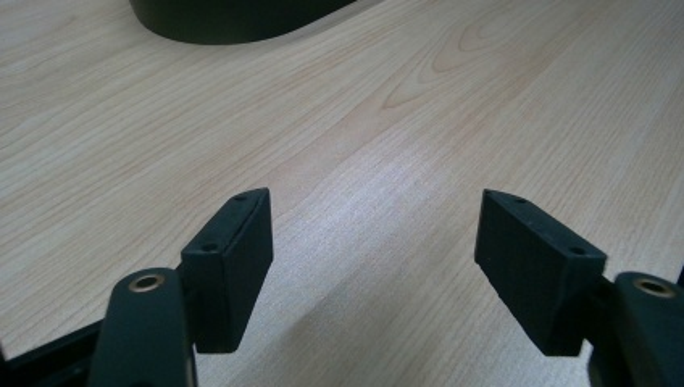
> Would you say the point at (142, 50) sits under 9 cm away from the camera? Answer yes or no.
no
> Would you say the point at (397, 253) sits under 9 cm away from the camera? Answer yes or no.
no
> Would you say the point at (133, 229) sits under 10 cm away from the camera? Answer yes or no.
no
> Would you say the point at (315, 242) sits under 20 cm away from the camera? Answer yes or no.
yes
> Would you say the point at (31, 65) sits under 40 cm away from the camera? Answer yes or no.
yes
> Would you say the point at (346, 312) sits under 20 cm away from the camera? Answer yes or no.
yes
